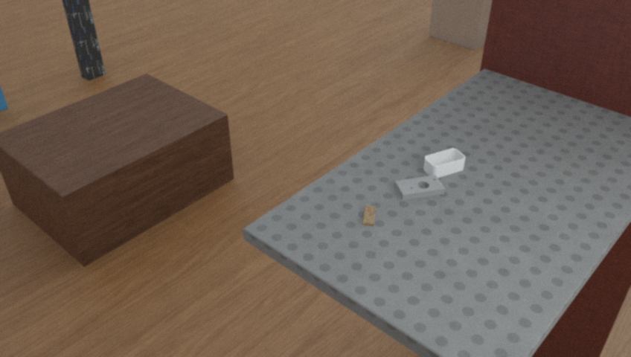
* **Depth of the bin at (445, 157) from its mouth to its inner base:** 27 mm
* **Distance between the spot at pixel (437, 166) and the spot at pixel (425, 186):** 48 mm
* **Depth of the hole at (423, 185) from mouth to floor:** 11 mm
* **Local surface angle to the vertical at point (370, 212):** 90°
